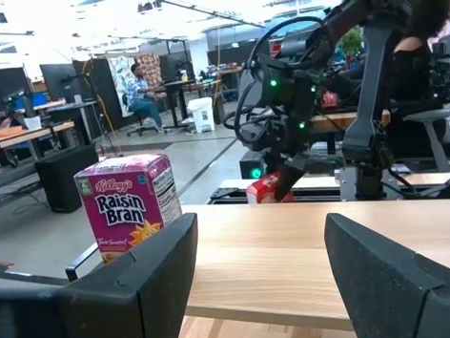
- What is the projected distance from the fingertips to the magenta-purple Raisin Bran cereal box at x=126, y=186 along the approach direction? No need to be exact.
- About 14 centimetres.
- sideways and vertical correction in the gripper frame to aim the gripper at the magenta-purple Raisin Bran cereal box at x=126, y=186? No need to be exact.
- Left 10 centimetres; down 4 centimetres.
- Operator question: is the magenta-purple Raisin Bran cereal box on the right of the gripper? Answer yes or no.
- No.
